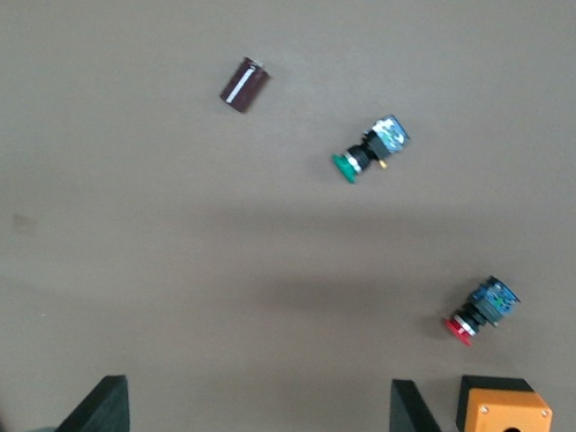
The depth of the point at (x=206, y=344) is 55.4cm.
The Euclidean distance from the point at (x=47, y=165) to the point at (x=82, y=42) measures 14.9cm.
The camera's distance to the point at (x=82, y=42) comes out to 50.6cm.
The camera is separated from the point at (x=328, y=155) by 50.4cm.
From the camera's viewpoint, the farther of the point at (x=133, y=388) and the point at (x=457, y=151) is the point at (x=133, y=388).
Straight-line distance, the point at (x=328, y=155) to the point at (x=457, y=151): 14.3cm.
